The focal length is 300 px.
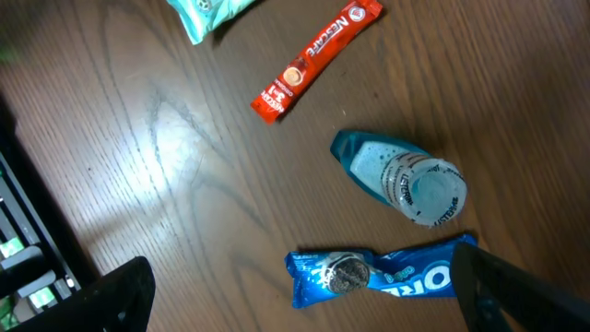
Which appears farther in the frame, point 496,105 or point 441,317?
point 441,317

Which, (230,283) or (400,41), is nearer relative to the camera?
(400,41)

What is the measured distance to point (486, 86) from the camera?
28.9cm

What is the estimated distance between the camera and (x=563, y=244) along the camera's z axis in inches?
12.00

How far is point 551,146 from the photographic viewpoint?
0.293 m

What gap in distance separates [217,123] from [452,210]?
0.782 feet

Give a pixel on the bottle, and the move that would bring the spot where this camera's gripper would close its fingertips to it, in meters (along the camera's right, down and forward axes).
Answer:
(401, 175), offset (0.050, -0.030, 0.042)

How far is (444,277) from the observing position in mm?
93

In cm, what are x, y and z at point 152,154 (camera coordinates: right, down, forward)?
(-14.8, -1.1, 31.7)

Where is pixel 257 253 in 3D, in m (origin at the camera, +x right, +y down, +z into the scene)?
(-0.037, 0.096, 0.323)

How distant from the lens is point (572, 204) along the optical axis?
0.299m

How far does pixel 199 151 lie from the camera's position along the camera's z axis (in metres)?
0.313

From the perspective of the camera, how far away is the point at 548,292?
63 millimetres

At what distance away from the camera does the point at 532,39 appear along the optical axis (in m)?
0.282

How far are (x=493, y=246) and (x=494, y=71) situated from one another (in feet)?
0.582

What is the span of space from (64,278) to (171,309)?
11.8 centimetres

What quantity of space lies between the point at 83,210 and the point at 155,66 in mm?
178
